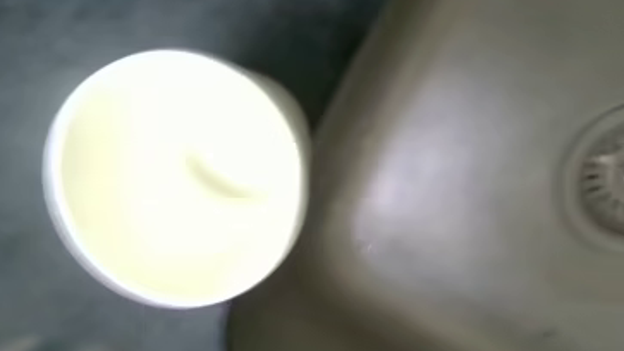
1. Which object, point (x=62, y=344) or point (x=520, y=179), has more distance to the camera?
Point (x=62, y=344)
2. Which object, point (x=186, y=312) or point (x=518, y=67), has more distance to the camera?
Point (x=186, y=312)
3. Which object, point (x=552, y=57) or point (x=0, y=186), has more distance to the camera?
Point (x=0, y=186)
